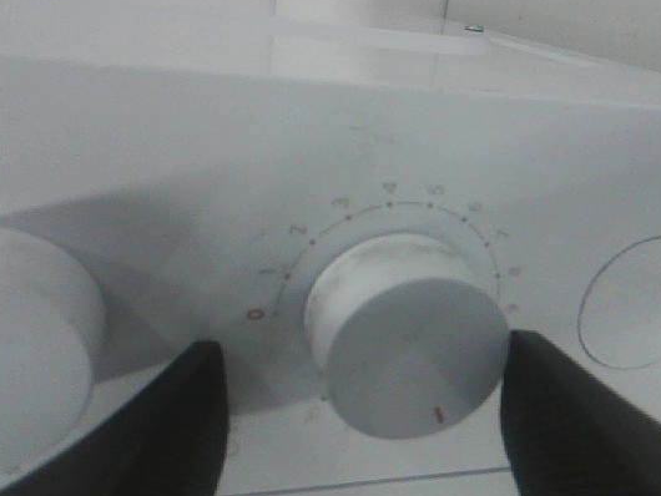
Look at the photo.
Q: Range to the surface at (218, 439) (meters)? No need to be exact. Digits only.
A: 0.11
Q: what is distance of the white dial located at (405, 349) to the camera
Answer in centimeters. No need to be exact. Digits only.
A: 11
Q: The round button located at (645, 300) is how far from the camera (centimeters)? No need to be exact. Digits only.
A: 14
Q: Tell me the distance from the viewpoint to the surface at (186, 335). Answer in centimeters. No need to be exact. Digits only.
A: 12
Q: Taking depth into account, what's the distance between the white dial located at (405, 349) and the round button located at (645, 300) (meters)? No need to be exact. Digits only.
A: 0.07
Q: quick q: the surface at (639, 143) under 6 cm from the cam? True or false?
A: false
